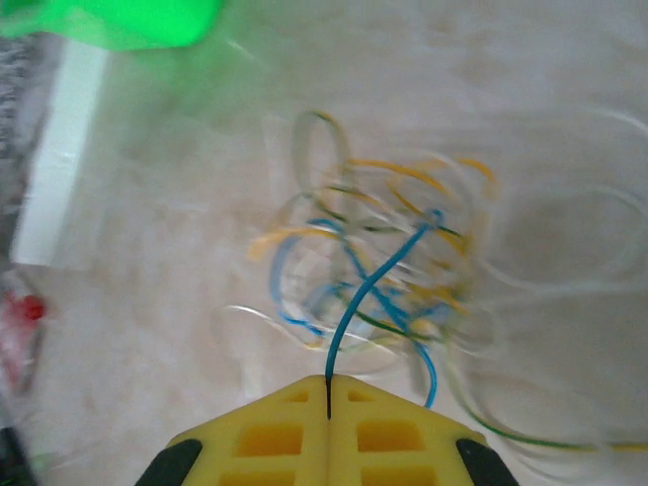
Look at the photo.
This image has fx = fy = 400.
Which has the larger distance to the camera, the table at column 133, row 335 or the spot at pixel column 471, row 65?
The table at column 133, row 335.
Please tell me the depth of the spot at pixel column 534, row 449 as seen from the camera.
12 cm.
